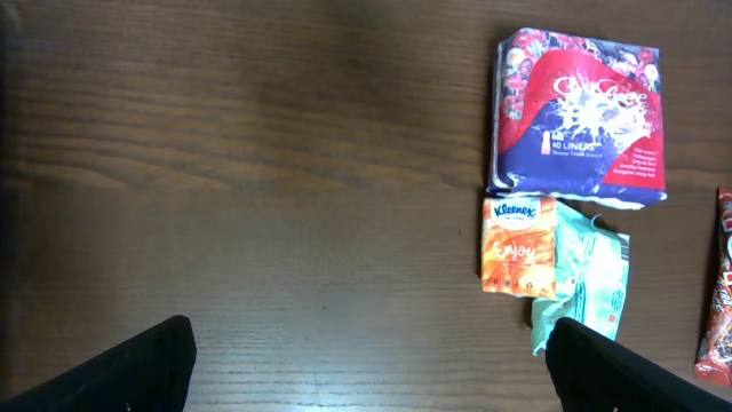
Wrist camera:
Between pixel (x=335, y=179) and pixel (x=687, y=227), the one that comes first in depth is pixel (x=335, y=179).
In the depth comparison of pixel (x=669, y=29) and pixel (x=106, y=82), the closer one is pixel (x=106, y=82).
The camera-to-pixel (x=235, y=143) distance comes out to 11.3in.
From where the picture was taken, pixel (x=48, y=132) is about 10.6in away.
